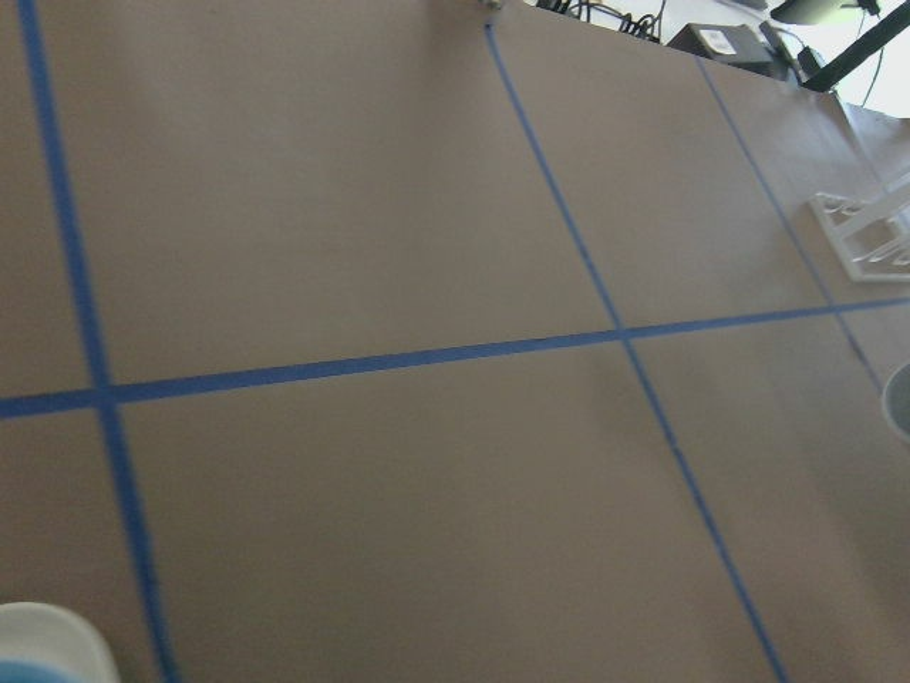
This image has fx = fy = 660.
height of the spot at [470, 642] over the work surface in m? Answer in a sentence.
It's 0.000 metres up.

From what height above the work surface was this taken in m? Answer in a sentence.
It's 0.367 metres up.

